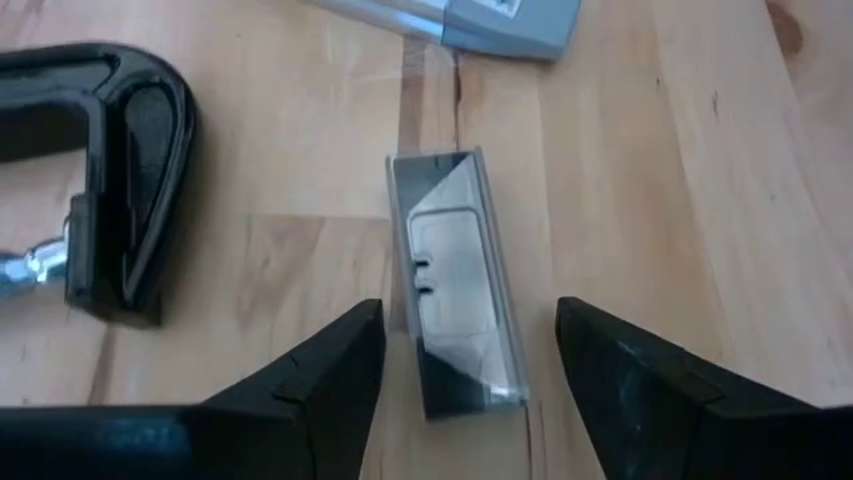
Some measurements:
How far are the pincers' tips from the black C-clamp at (93,95), in m? Answer: About 0.109 metres
